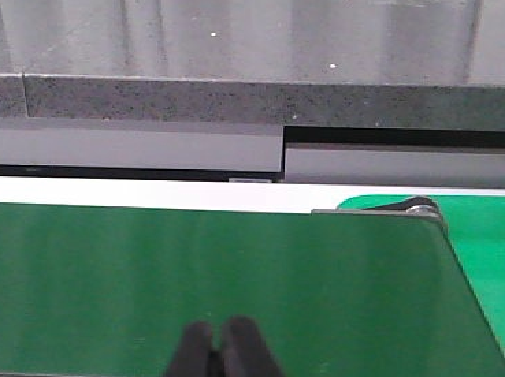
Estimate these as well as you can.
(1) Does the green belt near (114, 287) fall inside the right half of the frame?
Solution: No
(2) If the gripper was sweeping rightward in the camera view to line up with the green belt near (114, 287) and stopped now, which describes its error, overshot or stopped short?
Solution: Overshot
